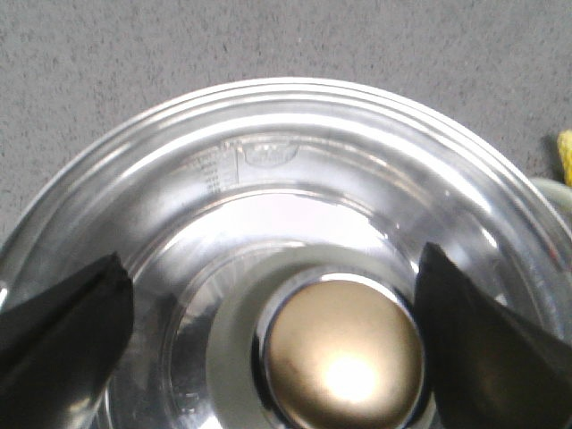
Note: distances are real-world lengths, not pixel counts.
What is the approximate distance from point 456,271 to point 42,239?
150 millimetres

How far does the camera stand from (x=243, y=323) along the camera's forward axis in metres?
0.11

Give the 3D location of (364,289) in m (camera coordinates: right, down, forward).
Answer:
(0.017, 0.021, 0.099)

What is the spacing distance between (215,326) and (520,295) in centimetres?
13.9

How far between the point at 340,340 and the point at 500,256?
0.13 metres

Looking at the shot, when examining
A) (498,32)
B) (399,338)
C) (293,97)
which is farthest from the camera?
(498,32)

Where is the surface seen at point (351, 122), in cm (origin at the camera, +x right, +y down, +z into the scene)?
(2.9, -3.2, 19.7)

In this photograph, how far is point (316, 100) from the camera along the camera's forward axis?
0.19 m

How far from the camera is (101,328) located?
3.42 inches

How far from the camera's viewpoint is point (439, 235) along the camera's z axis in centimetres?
20.9

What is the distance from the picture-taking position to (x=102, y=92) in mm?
349

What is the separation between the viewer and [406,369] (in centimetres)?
9.2

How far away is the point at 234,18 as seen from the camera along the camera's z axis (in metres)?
0.39

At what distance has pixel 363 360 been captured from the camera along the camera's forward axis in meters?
0.09

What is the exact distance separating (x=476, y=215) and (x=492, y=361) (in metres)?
0.13

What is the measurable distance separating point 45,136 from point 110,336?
288 mm

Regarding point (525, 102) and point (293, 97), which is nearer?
point (293, 97)

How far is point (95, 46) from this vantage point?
1.197 ft

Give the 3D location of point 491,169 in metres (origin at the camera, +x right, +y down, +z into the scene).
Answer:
(0.090, -0.011, 0.194)

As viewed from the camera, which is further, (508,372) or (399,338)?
(399,338)

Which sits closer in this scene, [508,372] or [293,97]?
[508,372]

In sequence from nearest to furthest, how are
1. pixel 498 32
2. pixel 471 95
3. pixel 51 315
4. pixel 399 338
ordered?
pixel 51 315 < pixel 399 338 < pixel 471 95 < pixel 498 32
